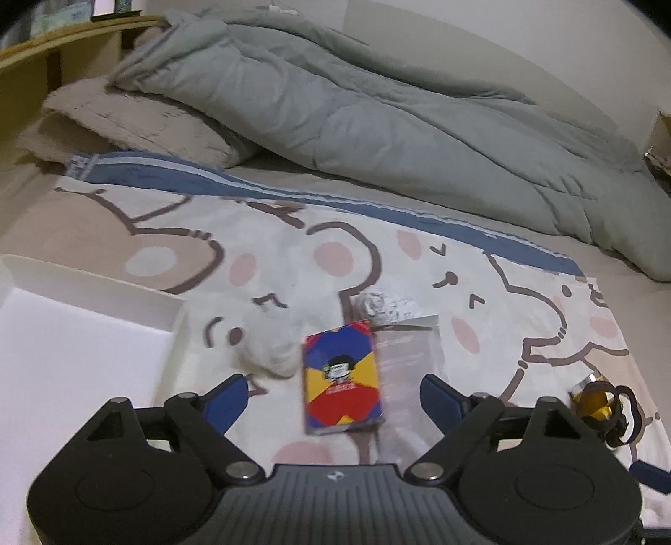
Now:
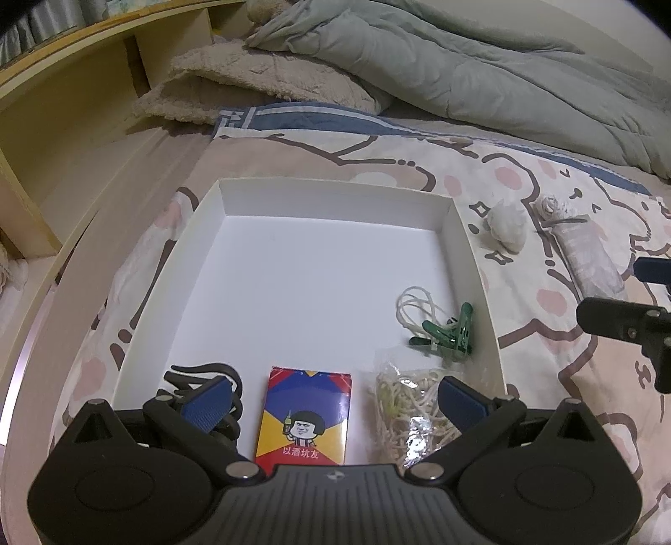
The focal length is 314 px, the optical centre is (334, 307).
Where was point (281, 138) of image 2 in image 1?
[99, 196]
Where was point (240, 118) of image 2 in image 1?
[83, 166]
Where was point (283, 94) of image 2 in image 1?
[119, 143]
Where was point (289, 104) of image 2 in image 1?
[124, 154]
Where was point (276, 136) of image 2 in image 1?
[96, 194]
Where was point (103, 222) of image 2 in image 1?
out of view
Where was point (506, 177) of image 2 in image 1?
[330, 257]
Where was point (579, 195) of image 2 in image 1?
[452, 282]
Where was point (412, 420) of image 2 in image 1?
out of view
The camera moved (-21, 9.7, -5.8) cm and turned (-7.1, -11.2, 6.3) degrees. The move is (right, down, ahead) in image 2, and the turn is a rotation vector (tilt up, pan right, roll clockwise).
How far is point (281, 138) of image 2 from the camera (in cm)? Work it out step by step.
In image 1: (99, 196)
Lens distortion: too large to triangulate
Estimated depth ≈ 44.9 cm
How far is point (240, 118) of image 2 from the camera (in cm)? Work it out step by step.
In image 1: (83, 166)
Lens distortion: too large to triangulate
Estimated depth ≈ 47.4 cm
